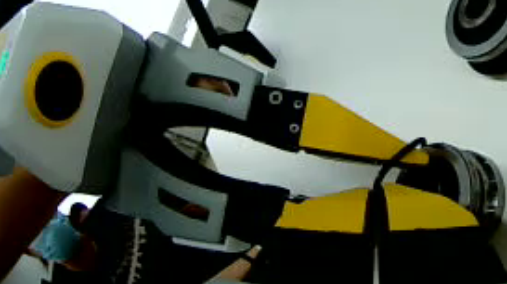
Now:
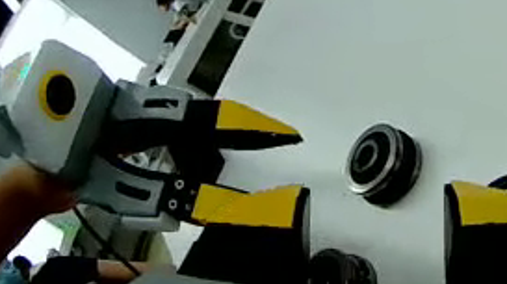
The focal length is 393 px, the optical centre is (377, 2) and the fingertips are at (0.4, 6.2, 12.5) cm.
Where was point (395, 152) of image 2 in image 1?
out of view
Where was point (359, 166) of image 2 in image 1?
[469, 20]
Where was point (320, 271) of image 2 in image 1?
[429, 174]
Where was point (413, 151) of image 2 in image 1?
out of view
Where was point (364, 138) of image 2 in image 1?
out of view
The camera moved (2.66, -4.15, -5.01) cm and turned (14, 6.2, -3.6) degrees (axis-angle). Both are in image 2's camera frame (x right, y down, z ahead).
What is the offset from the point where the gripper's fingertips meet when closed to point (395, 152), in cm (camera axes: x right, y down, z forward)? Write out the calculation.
Same point in image 1: out of view, so can't triangulate
Depth by eye ~ 18.4 cm
Right of the camera ~ 0.9 cm
Down from the camera ~ 7.4 cm
From the fingertips = (right, down, depth) - fingertips = (0.9, 7.4, 18.4) - (0.4, 6.2, 12.5) = (0.5, 1.2, 5.9) cm
Would closing now pinch that exact spot? no
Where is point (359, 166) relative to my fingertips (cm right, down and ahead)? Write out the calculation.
Same point in image 1: (469, 20)
Lens distortion: noticeable, but triangulation still works here
Corrected for the turn = (469, 20) rotated by (-14, -6.2, 3.6) degrees = (424, 123)
Shift in x = 424 - 359 = 65 px
Pixels from centre = 424 - 377 = 47 px
Depth = (focal length * move right - pixels from centre * move ahead) / shift = (393 * 2.66 - 47 * (-5.01)) / 65 = (1045.38 - (-235.47)) / 65 = 1280.85 / 65 = 19.7 cm
Right of the camera ~ -0.9 cm
Down from the camera ~ 8.7 cm
From the fingertips = (right, down, depth) - fingertips = (-0.9, 8.7, 19.7) - (0.4, 6.2, 12.5) = (-1.3, 2.5, 7.2) cm
Would closing now pinch that exact spot? no
